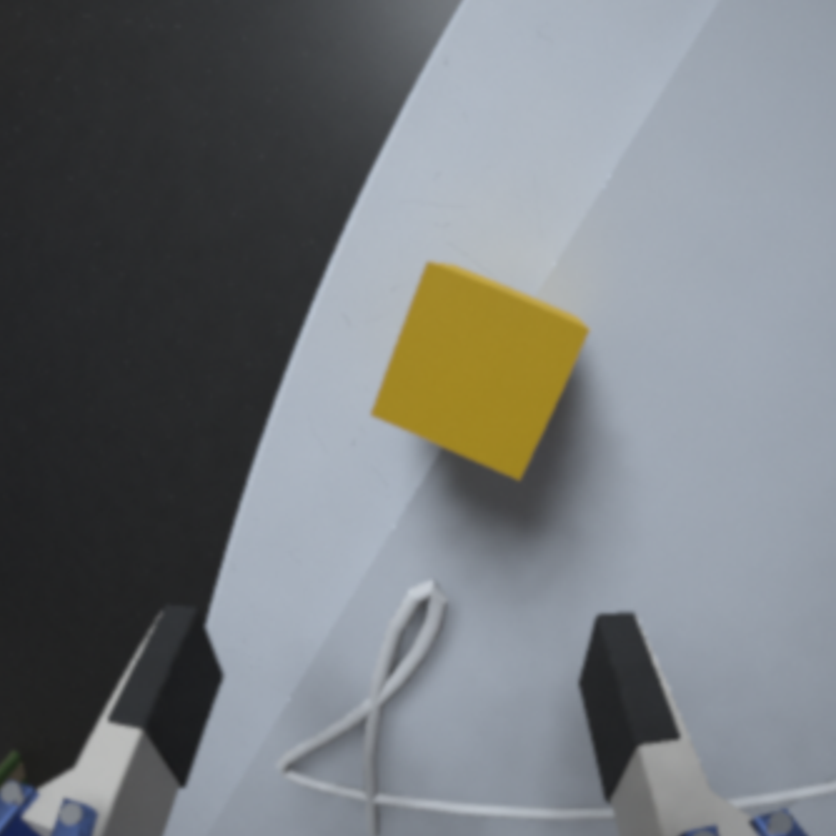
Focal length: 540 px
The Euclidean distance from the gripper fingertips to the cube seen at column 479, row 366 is 6.8 centimeters.
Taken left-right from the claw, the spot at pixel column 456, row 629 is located 1.6 centimeters to the right.
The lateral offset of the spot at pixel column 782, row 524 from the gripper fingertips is 10.7 centimeters to the right.
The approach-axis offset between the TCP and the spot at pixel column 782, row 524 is 2.2 centimeters.
